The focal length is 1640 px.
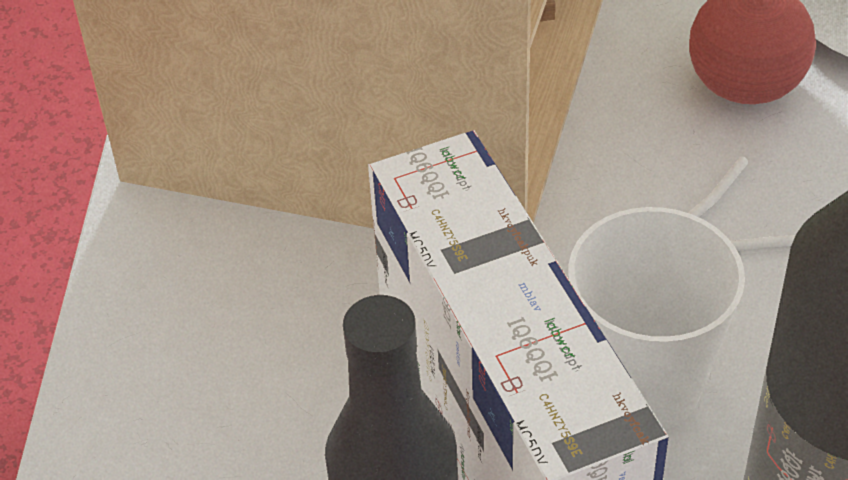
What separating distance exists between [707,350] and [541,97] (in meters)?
0.282

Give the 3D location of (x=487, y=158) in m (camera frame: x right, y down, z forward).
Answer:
(0.032, -0.041, 0.833)

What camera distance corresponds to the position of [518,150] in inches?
36.48

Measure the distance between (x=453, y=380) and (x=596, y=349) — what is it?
9.0cm

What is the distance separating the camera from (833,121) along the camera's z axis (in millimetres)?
1060

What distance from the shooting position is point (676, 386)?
0.866 meters

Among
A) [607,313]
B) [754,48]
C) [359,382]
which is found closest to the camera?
[359,382]

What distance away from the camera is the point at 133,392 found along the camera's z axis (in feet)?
3.077

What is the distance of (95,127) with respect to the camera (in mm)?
2011

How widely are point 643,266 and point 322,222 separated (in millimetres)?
218

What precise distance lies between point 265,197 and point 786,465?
15.96 inches

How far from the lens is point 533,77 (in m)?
1.088

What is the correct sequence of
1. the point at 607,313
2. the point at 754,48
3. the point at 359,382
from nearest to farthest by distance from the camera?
1. the point at 359,382
2. the point at 607,313
3. the point at 754,48

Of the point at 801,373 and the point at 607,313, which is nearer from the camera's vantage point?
the point at 801,373

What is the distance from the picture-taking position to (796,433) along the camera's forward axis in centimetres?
71.8

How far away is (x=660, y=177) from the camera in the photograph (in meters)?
1.033

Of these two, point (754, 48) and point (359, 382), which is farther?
point (754, 48)

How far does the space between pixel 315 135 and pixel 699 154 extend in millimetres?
253

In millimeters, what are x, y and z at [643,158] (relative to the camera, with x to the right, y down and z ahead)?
(140, -52, 1045)

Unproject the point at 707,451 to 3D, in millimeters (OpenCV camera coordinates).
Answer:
(155, 116, 897)

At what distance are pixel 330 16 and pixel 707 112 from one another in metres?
0.300

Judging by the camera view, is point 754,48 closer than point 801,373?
No

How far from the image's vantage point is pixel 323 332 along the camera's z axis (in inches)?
37.86
